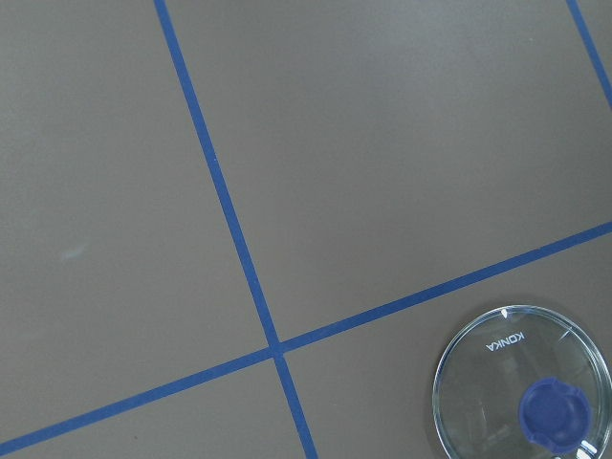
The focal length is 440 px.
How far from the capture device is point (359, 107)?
0.431 meters

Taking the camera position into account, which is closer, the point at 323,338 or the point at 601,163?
the point at 323,338

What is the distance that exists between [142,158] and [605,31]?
0.486 meters

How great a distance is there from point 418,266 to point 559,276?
14.0 centimetres

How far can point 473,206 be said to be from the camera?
0.430 m

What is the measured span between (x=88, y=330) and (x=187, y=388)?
10.3 cm

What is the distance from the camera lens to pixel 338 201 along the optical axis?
42.1 cm

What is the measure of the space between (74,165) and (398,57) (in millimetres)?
325

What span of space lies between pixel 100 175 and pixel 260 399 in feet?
0.823

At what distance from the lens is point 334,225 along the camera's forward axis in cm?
41.9

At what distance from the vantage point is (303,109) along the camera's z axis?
0.427m

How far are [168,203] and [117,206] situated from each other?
4.7 cm

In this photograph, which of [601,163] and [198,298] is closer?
[198,298]

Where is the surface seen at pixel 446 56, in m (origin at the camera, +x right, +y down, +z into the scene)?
(0.140, -0.174, 0.442)

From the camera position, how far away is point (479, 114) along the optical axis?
0.439 meters

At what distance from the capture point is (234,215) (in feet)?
1.356

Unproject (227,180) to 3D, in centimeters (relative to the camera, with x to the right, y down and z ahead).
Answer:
(-7.4, -4.8, 41.6)

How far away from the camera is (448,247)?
425 mm

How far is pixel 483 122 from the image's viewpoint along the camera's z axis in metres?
0.438

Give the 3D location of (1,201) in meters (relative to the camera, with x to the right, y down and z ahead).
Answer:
(-0.275, -0.027, 0.400)
